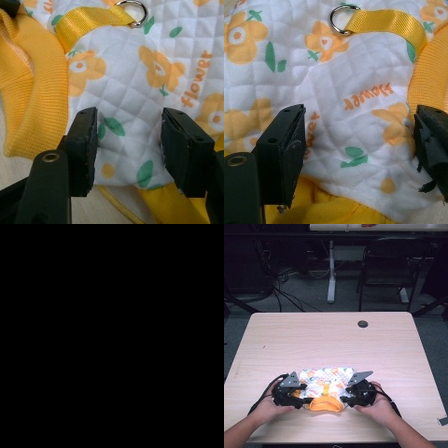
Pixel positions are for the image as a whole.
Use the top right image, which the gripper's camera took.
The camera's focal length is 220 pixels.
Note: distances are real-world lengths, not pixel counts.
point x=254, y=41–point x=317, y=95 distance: 4 centimetres.
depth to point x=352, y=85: 9 centimetres.
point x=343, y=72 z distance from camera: 10 centimetres.
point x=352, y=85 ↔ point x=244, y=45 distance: 5 centimetres.
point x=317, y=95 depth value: 10 centimetres.
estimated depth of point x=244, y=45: 9 centimetres.
